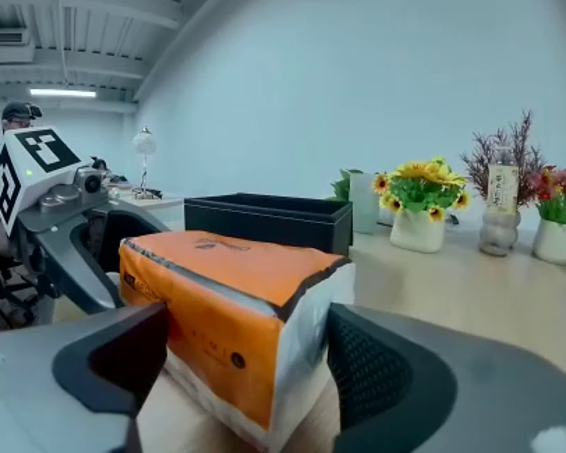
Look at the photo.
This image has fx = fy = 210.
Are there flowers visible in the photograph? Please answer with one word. Yes
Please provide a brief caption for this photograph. Robotic grippers at a tabletop with decorative plants
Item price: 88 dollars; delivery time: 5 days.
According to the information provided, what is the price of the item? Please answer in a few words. 88 dollars
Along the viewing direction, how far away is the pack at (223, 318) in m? 0.06 m
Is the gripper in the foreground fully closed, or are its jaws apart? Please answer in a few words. Open, with its jaws apart
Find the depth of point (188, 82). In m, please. 1.81 m
